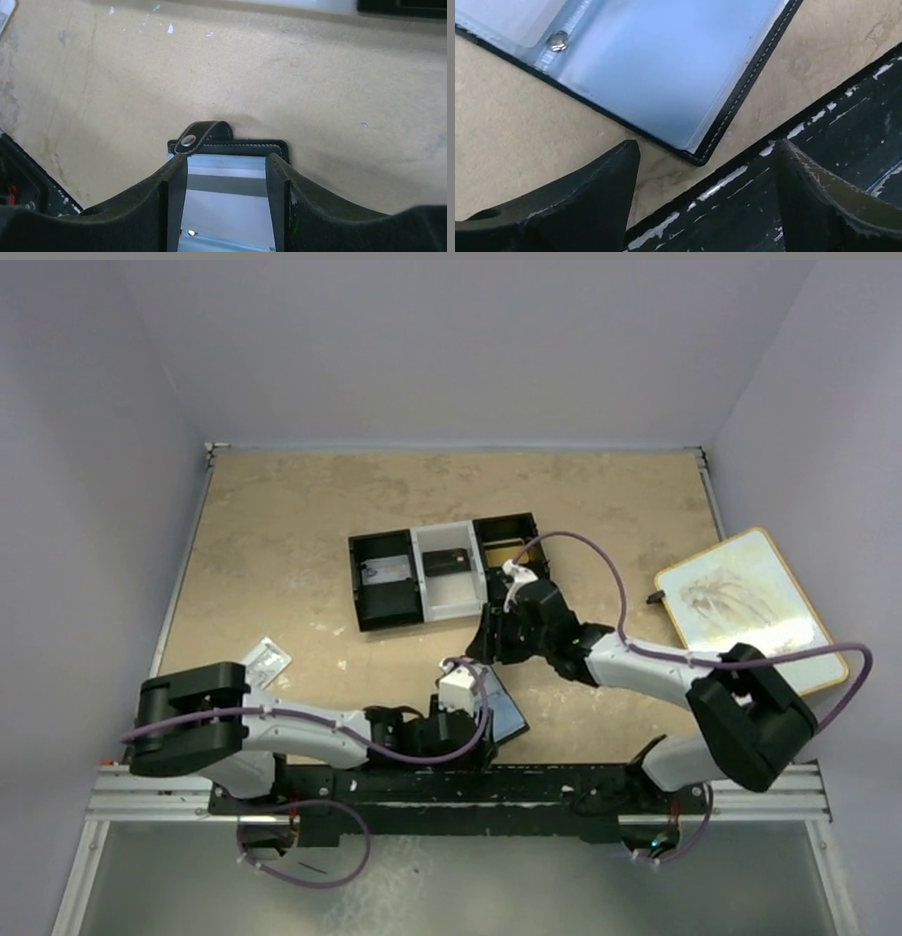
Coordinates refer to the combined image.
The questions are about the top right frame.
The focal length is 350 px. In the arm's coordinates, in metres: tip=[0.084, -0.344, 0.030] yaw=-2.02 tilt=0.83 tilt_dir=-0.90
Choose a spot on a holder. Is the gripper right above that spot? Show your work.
Holder: pixel (639, 22)
Spot straight below the gripper: (697, 143)
Offset right in the image ≈ -0.025 m
Offset up in the image ≈ 0.051 m
Image right, in the arm's axes = (cos(yaw), sin(yaw)) = (cos(-2.02), sin(-2.02)) = (-0.434, -0.901)
Image up, in the arm's axes = (-sin(yaw), cos(yaw)) = (0.901, -0.434)
Move = offset right * image right + offset up * image up = -0.025 * (-0.434, -0.901) + 0.051 * (0.901, -0.434) = (0.057, 0.000) m
New position = tip + move = (0.084, -0.344) + (0.057, 0.000) = (0.141, -0.344) m
Distance to move = sqrt(0.057^2 + 0.000^2) = 0.057 m
Lined up (within 0.02 m)? 0.057 >= 0.02, so no
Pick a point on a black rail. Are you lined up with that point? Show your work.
Black rail: pixel (865, 167)
Spot straight below the gripper: (697, 143)
Offset right in the image ≈ 0.111 m
Offset up in the image ≈ -0.029 m
Image right, in the arm's axes = (cos(yaw), sin(yaw)) = (cos(-2.02), sin(-2.02)) = (-0.434, -0.901)
Image up, in the arm's axes = (-sin(yaw), cos(yaw)) = (0.901, -0.434)
Move = offset right * image right + offset up * image up = 0.111 * (-0.434, -0.901) + (-0.029) * (0.901, -0.434) = (-0.074, -0.087) m
New position = tip + move = (0.084, -0.344) + (-0.074, -0.087) = (0.010, -0.431) m
Distance to move = sqrt((-0.074)^2 + (-0.087)^2) = 0.114 m
Lined up (within 0.02 m)? 0.114 >= 0.02, so no
